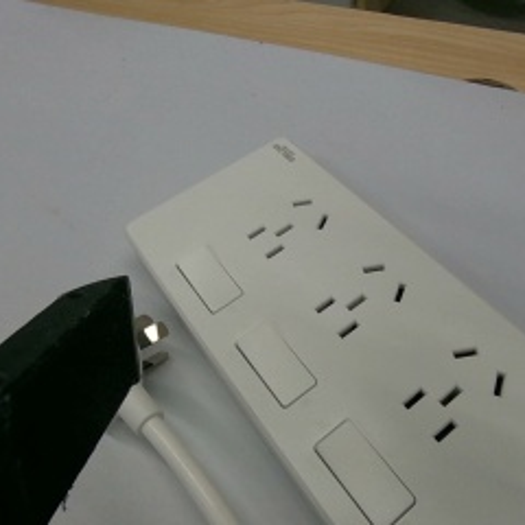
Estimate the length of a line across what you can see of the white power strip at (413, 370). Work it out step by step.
Physical span ~ 8.3 cm
Edges: (294, 475), (487, 307)
Apparent span = sqrt((487 - 294)**2 + (475 - 307)**2) = 256 px
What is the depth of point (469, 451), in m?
0.134
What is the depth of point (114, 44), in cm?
33.9
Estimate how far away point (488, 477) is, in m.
0.130
